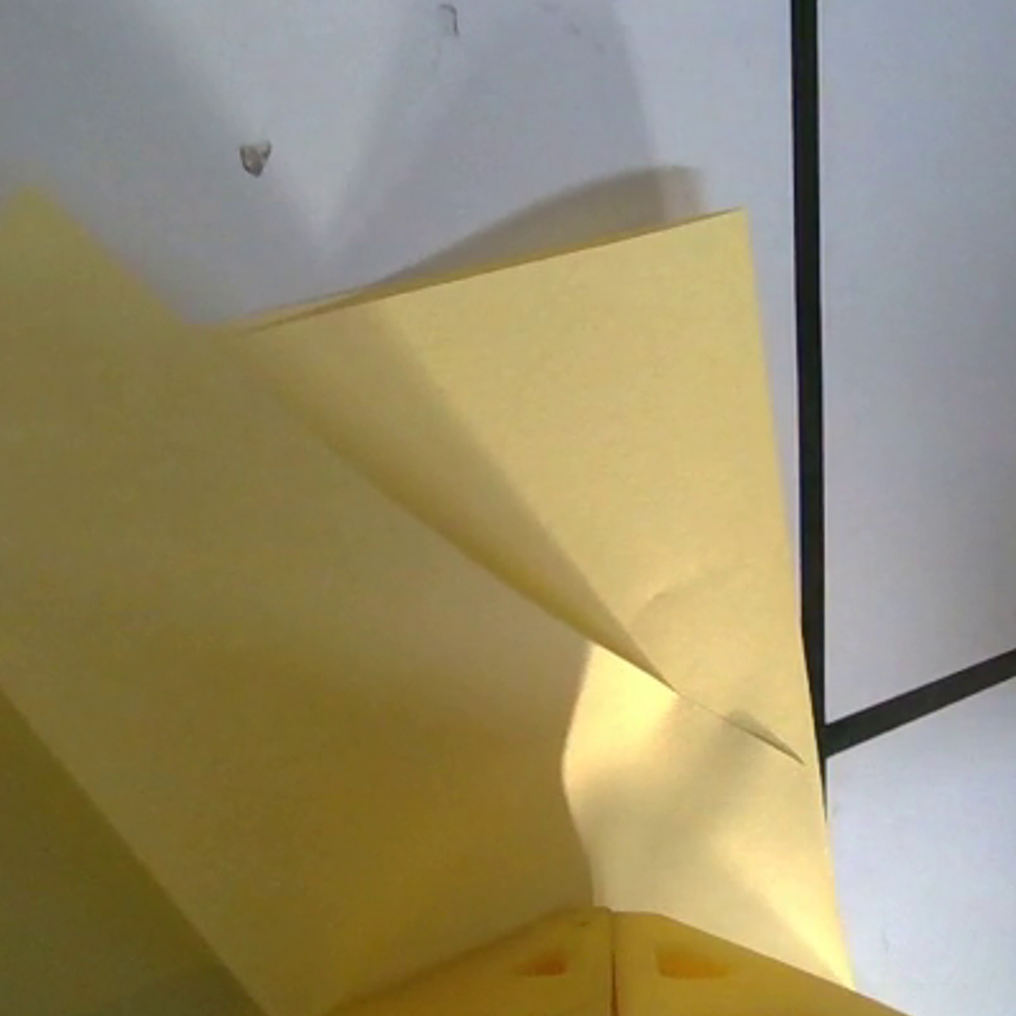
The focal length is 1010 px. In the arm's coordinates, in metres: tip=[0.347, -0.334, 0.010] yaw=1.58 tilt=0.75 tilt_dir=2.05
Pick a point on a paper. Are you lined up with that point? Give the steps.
Paper: at (427, 690)
Spot straight below the gripper: (592, 958)
Offset right in the picture ~ -0.018 m
Offset up in the picture ~ 0.028 m
Picture right, in the arm's axes = (cos(yaw), sin(yaw)) = (cos(1.58), sin(1.58)) = (-0.009, 1.000)
Picture up, in the arm's axes = (-sin(yaw), cos(yaw)) = (-1.000, -0.009)
Move = offset right * picture right + offset up * picture up = -0.018 * (-0.009, 1.000) + 0.028 * (-1.000, -0.009) = (-0.028, -0.018) m
Goal = tip + move = (0.347, -0.334) + (-0.028, -0.018) = (0.319, -0.352) m
Length of the move = sqrt((-0.028)**2 + (-0.018)**2) = 0.033 m
Lined up (within 0.02 m)? 0.033 >= 0.02, so no
